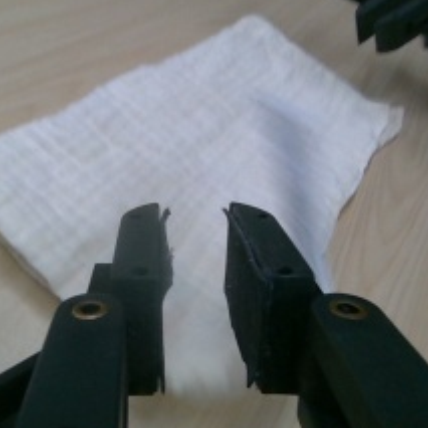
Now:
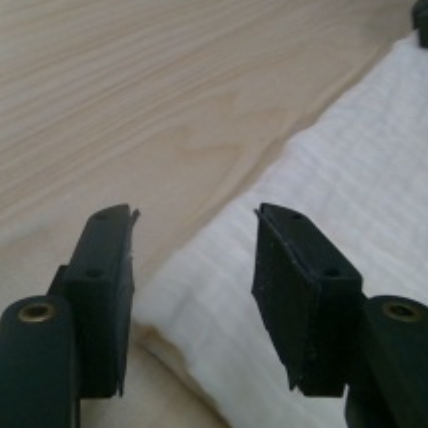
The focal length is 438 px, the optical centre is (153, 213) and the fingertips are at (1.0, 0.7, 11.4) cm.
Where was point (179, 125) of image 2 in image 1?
[28, 104]
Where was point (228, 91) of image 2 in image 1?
[76, 79]
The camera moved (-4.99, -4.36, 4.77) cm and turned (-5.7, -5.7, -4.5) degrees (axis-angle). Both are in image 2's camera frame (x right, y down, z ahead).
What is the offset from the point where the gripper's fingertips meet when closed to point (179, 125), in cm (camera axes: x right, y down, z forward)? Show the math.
Same point in image 1: (28, 104)
Lens distortion: small
With the camera's turn undone = (28, 104) rotated by (5.7, 5.7, 4.5) degrees = (81, 51)
Shift in x = 81 - 179 = -98 px
Pixels from centre = 81 - 153 = -72 px
Depth = (focal length * move right - pixels from centre * move ahead) / shift = (438 * (-4.99) - (-72) * 4.77) / (-98) = (-2185.62 - (-343.44)) / (-98) = -1842.18 / (-98) = 18.8 cm
Right of the camera = (x - centre x) * depth / focal length = (179 - 153) * 18.8 / 438 = 1.1 cm
Down from the camera = (y - centre y) * depth / focal length = (125 - 213) * 18.8 / 438 = -3.8 cm
From the fingertips = (right, down, depth) - fingertips = (1.1, -3.8, 18.8) - (1.0, 0.7, 11.4) = (0.1, -4.5, 7.4) cm
Between the fingers? no
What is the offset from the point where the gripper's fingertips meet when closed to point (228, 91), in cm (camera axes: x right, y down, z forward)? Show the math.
Same point in image 1: (76, 79)
Lens distortion: small
With the camera's turn undone = (76, 79) rotated by (5.7, 5.7, 4.5) degrees = (131, 27)
Shift in x = 131 - 228 = -97 px
Pixels from centre = 131 - 153 = -22 px
Depth = (focal length * move right - pixels from centre * move ahead) / shift = (438 * (-4.99) - (-22) * 4.77) / (-97) = (-2185.62 - (-104.94)) / (-97) = -2080.68 / (-97) = 21.5 cm
Right of the camera = (x - centre x) * depth / focal length = (228 - 153) * 21.5 / 438 = 3.7 cm
Down from the camera = (y - centre y) * depth / focal length = (91 - 213) * 21.5 / 438 = -6.0 cm
From the fingertips = (right, down, depth) - fingertips = (3.7, -6.0, 21.5) - (1.0, 0.7, 11.4) = (2.7, -6.7, 10.1) cm
Between the fingers? no
